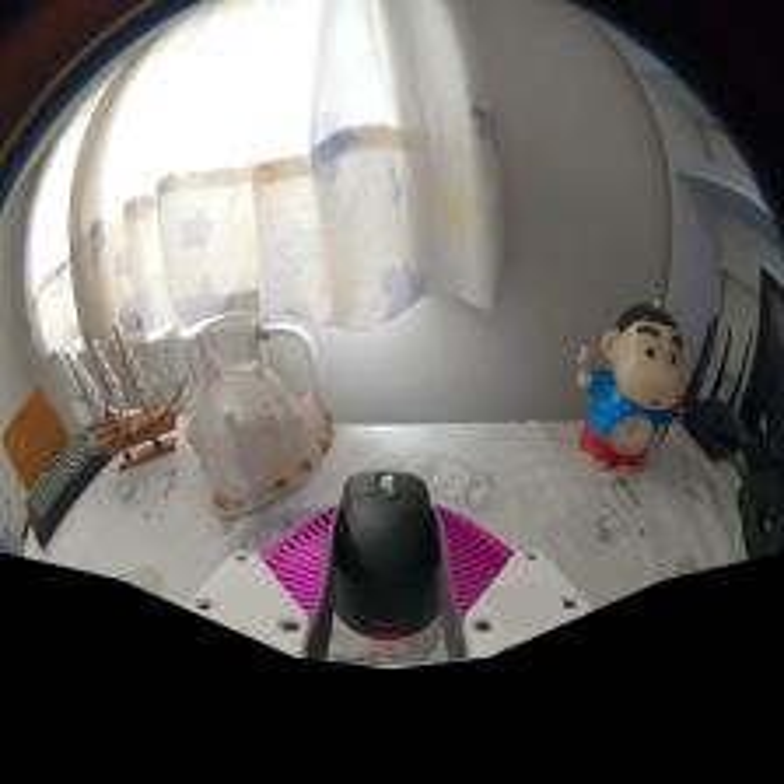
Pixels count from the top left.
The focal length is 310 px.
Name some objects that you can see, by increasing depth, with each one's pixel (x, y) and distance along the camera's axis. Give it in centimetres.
1. cartoon boy figurine: [635, 404]; 27.9 cm
2. white conch shell: [253, 439]; 29.2 cm

